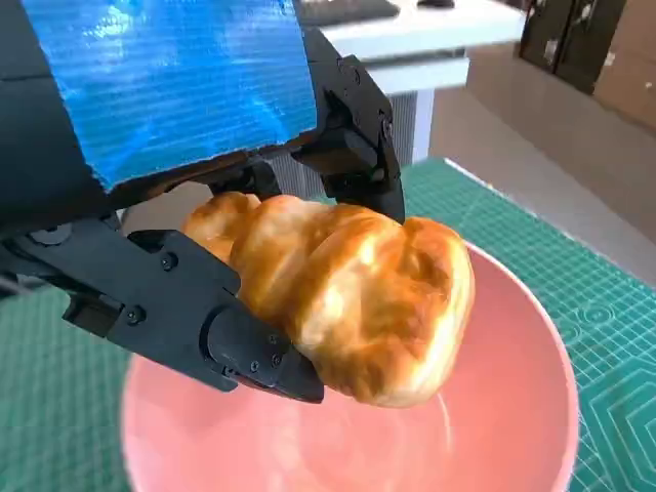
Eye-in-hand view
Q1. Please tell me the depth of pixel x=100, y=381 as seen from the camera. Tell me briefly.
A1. Pixel x=100, y=381 sits 29.0 centimetres from the camera.

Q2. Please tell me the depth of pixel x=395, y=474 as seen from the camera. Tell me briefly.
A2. Pixel x=395, y=474 sits 22.2 centimetres from the camera.

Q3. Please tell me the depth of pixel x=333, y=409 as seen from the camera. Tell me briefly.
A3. Pixel x=333, y=409 sits 25.0 centimetres from the camera.

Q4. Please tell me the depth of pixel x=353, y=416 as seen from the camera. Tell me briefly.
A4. Pixel x=353, y=416 sits 24.7 centimetres from the camera.

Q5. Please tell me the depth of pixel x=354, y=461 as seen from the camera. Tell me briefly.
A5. Pixel x=354, y=461 sits 22.9 centimetres from the camera.

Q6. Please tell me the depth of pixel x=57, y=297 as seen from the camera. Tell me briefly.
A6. Pixel x=57, y=297 sits 36.0 centimetres from the camera.

